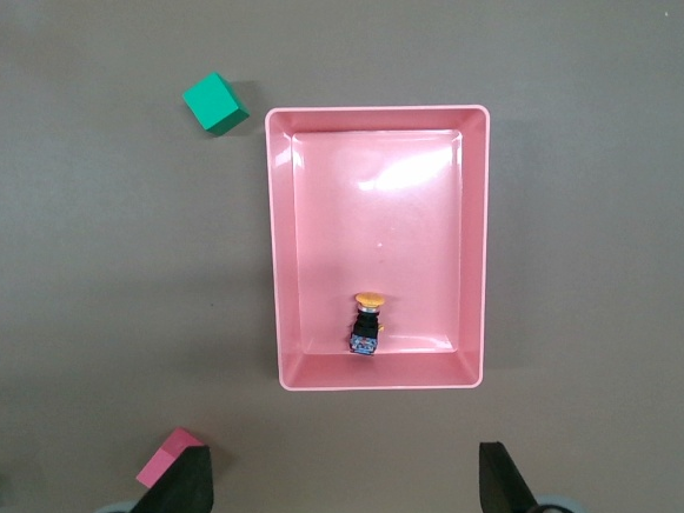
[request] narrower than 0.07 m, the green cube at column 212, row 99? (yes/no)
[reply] yes
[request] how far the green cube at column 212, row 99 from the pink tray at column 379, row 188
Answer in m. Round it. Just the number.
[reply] 0.23
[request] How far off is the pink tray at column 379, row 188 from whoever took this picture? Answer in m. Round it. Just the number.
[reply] 0.59
